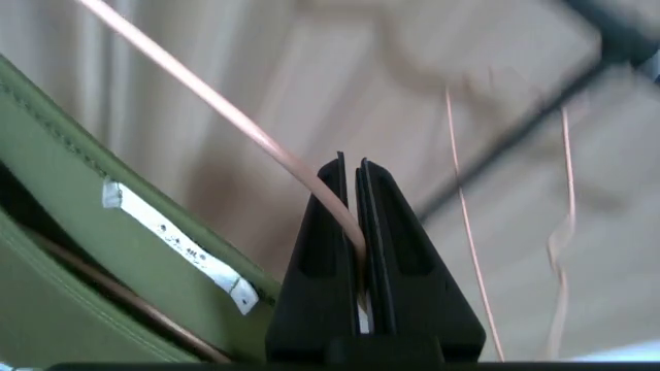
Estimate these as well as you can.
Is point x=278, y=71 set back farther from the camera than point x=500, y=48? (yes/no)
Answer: Yes.
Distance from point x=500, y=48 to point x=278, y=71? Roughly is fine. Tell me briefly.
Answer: It comes to 345 millimetres.
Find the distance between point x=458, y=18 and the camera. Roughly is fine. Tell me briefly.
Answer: Approximately 465 millimetres.
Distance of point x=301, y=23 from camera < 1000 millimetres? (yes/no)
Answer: Yes.
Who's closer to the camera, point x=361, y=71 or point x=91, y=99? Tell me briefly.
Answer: Pretty sure it's point x=361, y=71.
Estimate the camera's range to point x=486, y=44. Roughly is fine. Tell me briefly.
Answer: It's roughly 477 millimetres from the lens.
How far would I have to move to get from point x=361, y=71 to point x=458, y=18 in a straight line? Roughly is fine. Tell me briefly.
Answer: That's roughly 161 millimetres.
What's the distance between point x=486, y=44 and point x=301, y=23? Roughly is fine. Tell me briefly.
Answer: 273 millimetres
